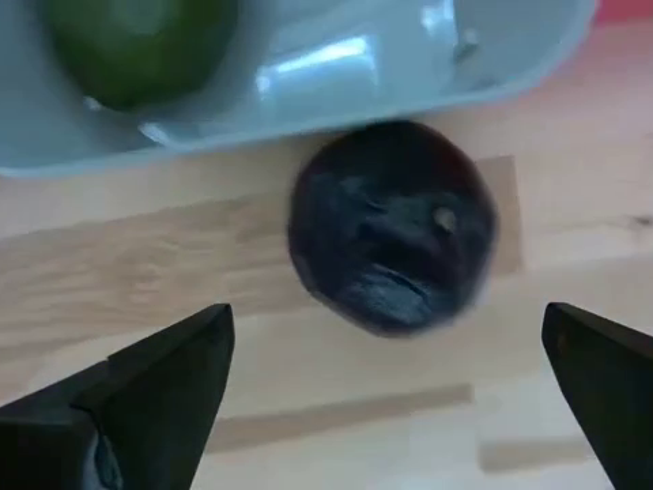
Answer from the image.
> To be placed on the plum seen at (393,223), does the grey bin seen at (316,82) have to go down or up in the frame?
down
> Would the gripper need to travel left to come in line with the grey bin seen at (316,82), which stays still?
yes
